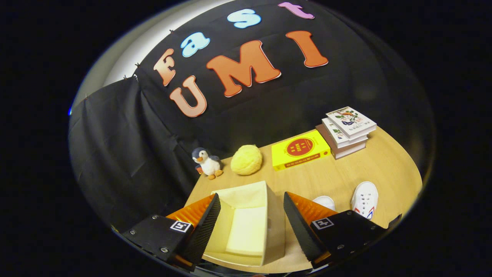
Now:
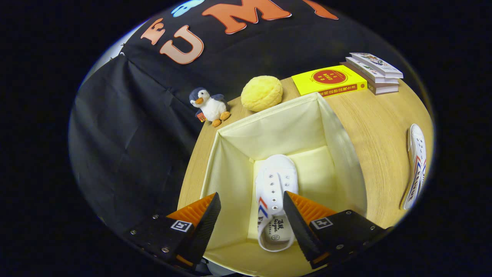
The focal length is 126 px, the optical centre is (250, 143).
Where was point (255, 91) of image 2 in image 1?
[240, 161]
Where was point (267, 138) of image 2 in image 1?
[240, 199]
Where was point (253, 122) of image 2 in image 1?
[231, 191]
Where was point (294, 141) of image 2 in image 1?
[257, 202]
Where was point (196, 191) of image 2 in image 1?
hidden
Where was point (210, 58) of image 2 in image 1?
[211, 117]
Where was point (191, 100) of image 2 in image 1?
[193, 157]
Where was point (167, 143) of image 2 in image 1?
[167, 181]
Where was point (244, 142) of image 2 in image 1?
[227, 200]
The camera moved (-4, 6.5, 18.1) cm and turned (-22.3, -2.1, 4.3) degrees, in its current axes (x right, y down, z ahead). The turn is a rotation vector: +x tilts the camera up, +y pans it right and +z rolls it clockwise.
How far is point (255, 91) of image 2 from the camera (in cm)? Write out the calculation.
In image 1: (240, 161)
Lens distortion: too large to triangulate
Depth by eye ≈ 38.3 cm
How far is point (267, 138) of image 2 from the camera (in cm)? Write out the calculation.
In image 1: (240, 199)
Lens distortion: too large to triangulate
Depth by eye ≈ 25.0 cm
